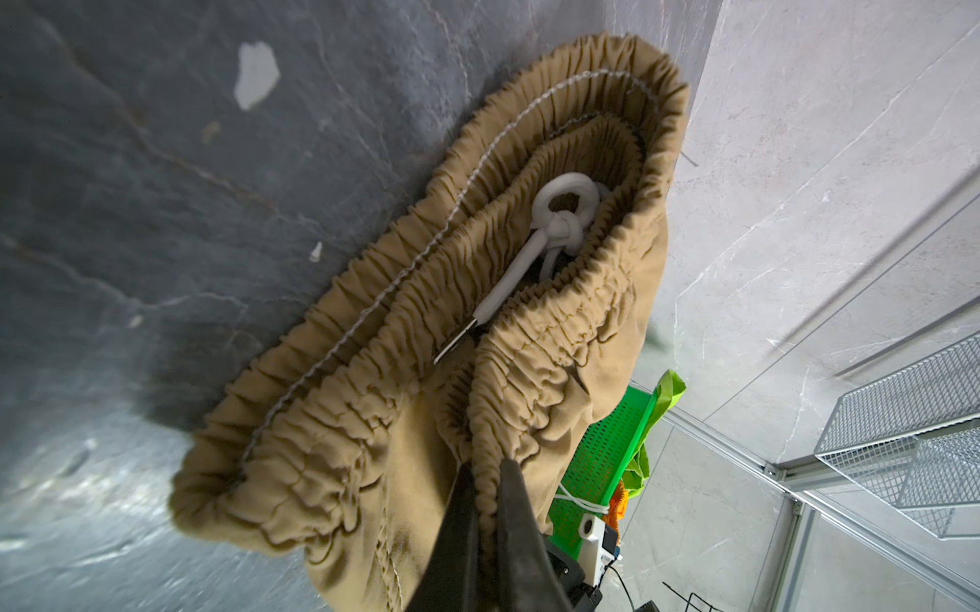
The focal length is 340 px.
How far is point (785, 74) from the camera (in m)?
0.291
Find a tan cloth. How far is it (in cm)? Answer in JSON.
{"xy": [342, 485], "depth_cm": 8.8}
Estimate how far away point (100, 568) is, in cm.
7.0
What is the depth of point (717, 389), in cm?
71.4
